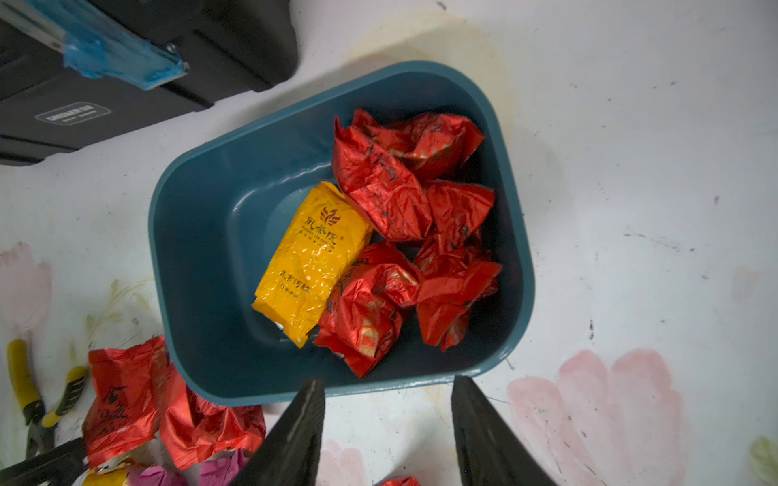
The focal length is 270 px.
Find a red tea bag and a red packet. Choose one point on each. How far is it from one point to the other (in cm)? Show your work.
Red tea bag: at (360, 321), depth ~ 17.4 cm
Red packet: at (128, 371), depth ~ 24.8 cm
Gap across the image ~ 22.8 cm
Depth gap = 24.8 - 17.4 = 7.4 cm
Total distance = sqrt(gap across the image**2 + depth gap**2) = sqrt(22.8**2 + 7.4**2) = 24.0 cm
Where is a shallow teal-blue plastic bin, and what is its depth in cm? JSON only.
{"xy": [231, 191], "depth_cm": 23.9}
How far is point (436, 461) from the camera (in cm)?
21.4
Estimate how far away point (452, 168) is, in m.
0.174
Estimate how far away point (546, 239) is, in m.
0.193
